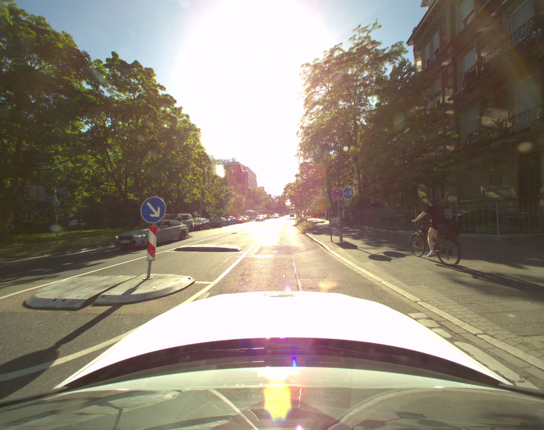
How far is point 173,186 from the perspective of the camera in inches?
1134

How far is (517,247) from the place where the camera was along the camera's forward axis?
624cm

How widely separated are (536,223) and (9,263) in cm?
2083

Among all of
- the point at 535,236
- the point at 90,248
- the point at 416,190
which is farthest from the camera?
the point at 416,190

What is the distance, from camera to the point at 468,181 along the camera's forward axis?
514 inches

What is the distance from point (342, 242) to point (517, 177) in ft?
30.7

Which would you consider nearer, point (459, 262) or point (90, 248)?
point (459, 262)

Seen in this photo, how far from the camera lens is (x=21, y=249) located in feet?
34.8

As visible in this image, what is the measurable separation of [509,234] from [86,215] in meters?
51.9

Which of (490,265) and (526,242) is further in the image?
(526,242)

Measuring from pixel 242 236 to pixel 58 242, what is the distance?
12793 mm

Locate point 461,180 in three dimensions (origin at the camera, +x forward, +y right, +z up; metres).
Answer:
(13.44, 12.24, 2.15)

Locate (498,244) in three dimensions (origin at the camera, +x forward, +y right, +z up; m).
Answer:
(6.81, 7.47, -1.02)

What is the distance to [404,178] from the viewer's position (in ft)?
42.1

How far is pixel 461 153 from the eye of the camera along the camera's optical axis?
1094 centimetres

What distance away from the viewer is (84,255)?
9.16 m

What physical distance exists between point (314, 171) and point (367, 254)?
2268cm

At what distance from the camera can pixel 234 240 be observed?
12.4 metres

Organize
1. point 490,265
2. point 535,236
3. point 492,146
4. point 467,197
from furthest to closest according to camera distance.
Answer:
point 467,197 > point 492,146 > point 535,236 > point 490,265

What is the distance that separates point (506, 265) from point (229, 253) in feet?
26.3

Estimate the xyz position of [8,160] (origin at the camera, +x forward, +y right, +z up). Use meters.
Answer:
(13.31, -17.49, 3.43)

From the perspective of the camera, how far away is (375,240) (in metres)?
9.66

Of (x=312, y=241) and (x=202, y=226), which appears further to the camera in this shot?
(x=202, y=226)
